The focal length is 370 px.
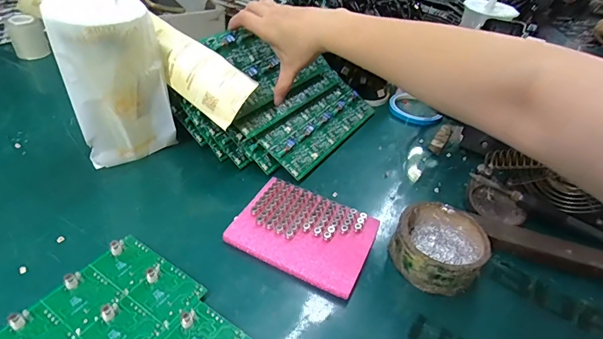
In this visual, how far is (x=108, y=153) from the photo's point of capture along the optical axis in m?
0.454

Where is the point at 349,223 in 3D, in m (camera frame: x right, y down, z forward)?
(0.053, 0.060, 0.417)

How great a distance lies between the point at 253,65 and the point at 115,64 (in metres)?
0.174

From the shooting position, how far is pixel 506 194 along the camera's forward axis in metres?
0.483

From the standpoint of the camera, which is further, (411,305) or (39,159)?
(39,159)

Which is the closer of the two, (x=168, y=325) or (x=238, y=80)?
(x=168, y=325)

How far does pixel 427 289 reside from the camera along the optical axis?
37.5cm

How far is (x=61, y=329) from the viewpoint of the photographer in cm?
30.3

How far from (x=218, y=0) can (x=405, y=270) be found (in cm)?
75.6

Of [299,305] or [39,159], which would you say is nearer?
[299,305]

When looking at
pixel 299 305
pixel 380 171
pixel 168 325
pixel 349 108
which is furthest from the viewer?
pixel 349 108

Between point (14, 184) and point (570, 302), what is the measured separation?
615 millimetres

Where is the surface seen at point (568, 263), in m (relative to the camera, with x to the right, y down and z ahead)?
(0.285, 0.101, 0.404)

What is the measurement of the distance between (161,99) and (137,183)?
109 mm

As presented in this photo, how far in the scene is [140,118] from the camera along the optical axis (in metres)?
0.451

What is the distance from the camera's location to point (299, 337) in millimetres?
329

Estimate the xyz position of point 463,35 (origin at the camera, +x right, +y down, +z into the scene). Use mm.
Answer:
(147, -121, 340)

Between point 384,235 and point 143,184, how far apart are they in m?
0.301

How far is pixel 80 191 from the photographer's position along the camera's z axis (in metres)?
0.434

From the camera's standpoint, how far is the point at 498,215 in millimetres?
461

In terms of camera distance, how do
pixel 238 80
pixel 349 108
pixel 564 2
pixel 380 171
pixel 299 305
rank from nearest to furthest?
pixel 299 305 < pixel 238 80 < pixel 380 171 < pixel 349 108 < pixel 564 2

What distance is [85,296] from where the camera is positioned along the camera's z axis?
327mm

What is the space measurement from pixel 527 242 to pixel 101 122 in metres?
0.502
